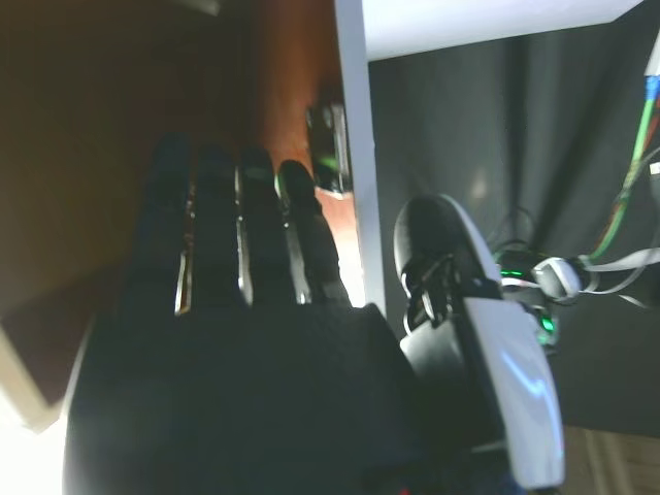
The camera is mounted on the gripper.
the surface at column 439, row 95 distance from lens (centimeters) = 63.8
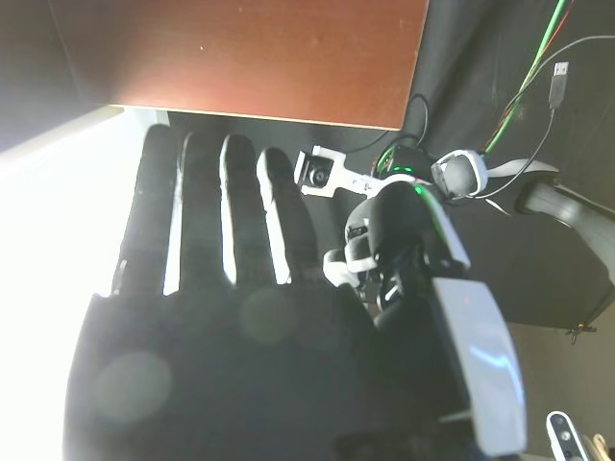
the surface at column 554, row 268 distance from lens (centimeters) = 88.7
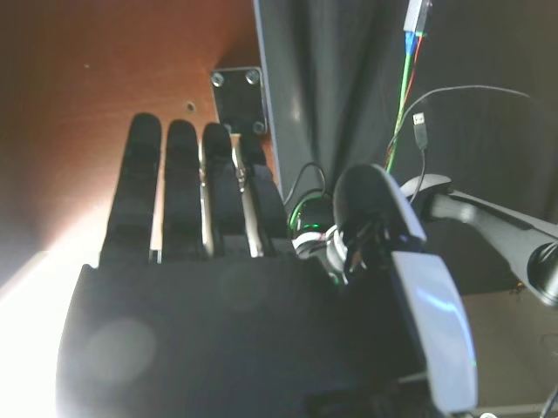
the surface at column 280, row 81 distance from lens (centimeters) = 60.9
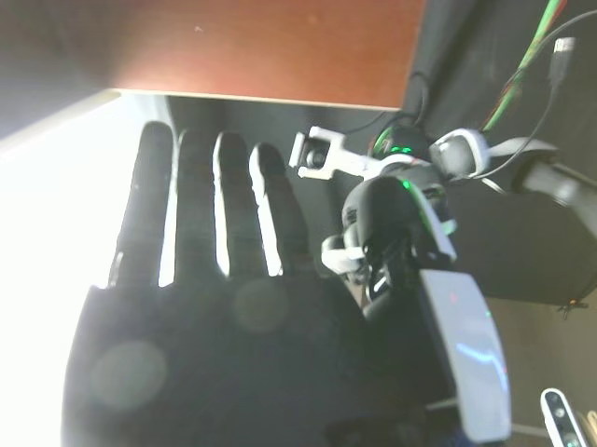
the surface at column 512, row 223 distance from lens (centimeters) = 83.6
